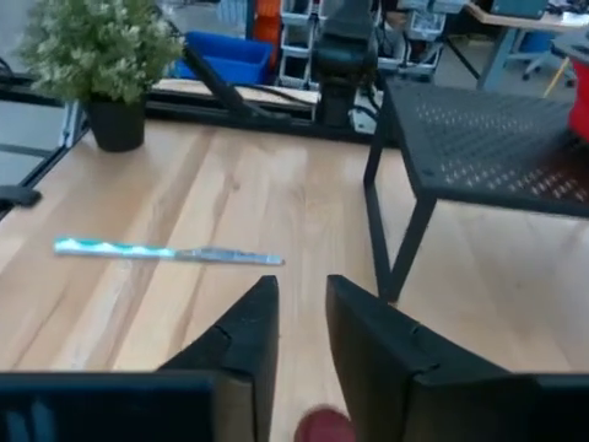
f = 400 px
Would the bushy potted plant mostly fit inside a crop of the image's left half?
yes
In a top-bottom mirrored copy of this photo, which side shows the bushy potted plant, left or right?
left
